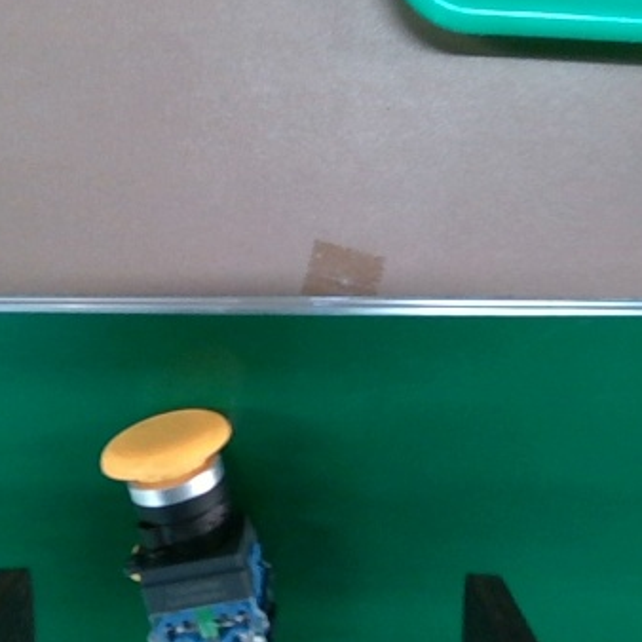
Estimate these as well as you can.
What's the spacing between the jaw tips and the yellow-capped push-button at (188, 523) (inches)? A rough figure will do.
2 in
